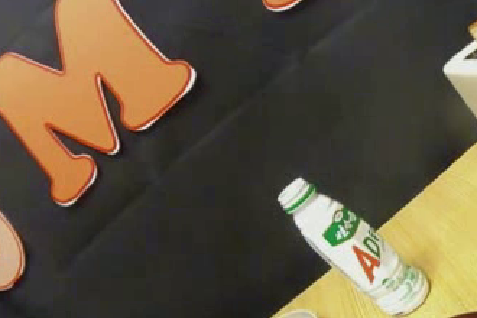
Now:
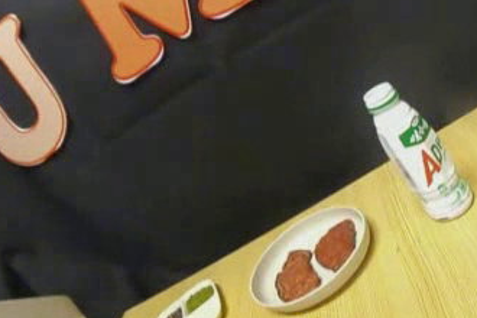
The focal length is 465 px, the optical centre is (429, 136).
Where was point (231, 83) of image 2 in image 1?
[171, 190]
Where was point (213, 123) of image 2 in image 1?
[162, 234]
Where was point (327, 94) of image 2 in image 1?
[270, 190]
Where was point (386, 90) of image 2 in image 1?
[299, 186]
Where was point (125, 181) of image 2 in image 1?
[92, 300]
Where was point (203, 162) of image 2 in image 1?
[162, 275]
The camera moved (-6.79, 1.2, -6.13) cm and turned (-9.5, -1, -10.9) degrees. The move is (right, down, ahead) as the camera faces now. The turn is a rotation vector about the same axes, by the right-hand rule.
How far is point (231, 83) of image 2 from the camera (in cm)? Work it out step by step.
Same point in image 1: (171, 190)
Lens distortion: too large to triangulate
Depth ~ 71.7 cm
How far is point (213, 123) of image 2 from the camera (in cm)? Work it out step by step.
Same point in image 1: (162, 234)
Lens distortion: too large to triangulate
Depth ~ 73.6 cm
